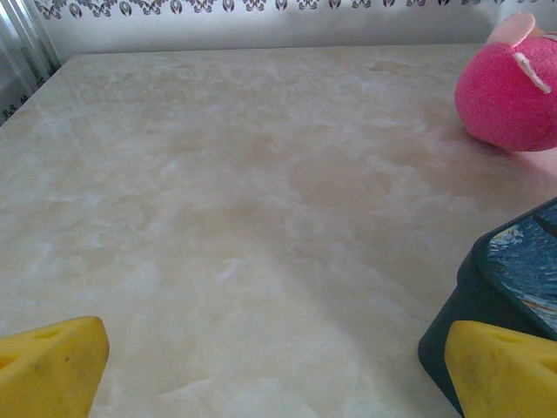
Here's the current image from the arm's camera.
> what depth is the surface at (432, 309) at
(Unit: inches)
6.8 inches.
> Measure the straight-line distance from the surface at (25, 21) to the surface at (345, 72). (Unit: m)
0.370 metres.
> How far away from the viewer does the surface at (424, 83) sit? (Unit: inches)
12.9 inches.
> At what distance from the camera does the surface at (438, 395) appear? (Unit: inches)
5.7 inches.
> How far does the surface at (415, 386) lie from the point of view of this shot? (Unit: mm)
148 millimetres.
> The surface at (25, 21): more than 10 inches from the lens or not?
Yes.
